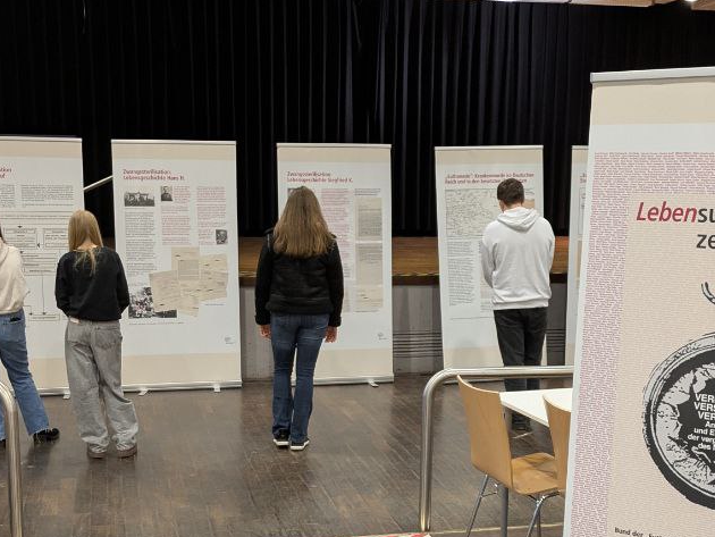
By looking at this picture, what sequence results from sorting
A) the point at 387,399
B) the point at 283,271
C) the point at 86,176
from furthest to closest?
the point at 86,176, the point at 387,399, the point at 283,271

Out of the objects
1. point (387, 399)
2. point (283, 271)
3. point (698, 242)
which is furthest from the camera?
point (387, 399)

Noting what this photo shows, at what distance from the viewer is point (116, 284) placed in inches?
227

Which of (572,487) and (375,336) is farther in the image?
(375,336)

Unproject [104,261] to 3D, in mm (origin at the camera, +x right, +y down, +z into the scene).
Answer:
(-1423, -30, 5708)

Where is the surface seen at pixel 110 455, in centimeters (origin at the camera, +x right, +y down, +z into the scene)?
(-149, 113, 598)

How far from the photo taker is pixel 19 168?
7.37 meters

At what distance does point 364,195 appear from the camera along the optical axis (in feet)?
26.3

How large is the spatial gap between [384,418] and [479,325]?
156cm

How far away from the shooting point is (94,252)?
224 inches

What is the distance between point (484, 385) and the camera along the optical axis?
26.1ft

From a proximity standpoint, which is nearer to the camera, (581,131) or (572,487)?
(572,487)

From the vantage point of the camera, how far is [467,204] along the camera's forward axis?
8141 mm

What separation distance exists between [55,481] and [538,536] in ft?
8.70

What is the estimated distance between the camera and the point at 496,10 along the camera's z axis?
46.5 feet

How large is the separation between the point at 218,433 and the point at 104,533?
1914mm

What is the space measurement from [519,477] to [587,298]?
4.76 ft

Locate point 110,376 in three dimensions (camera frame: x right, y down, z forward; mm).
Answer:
(-1446, 637, 5869)

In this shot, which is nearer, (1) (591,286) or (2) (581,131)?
(1) (591,286)

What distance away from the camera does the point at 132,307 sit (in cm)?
758

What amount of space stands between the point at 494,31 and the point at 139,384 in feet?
28.1

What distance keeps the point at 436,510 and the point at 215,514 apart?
1117 millimetres

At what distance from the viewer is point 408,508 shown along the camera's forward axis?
16.6ft
